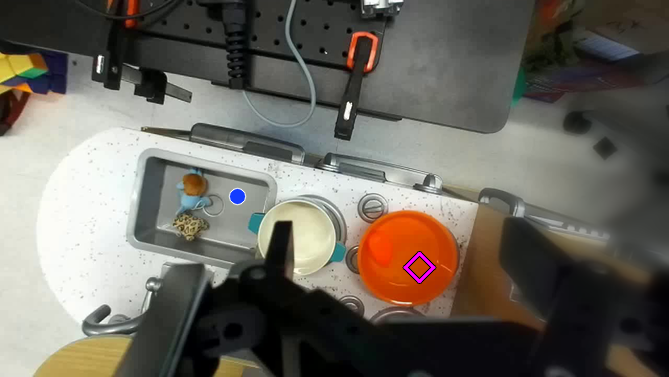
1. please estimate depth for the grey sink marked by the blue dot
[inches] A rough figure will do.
29 inches
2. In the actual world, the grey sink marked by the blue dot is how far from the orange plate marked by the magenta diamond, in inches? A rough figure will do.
14 inches
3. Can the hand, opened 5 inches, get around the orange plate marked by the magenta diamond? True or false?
false
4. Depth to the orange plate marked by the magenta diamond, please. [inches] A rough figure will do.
27 inches
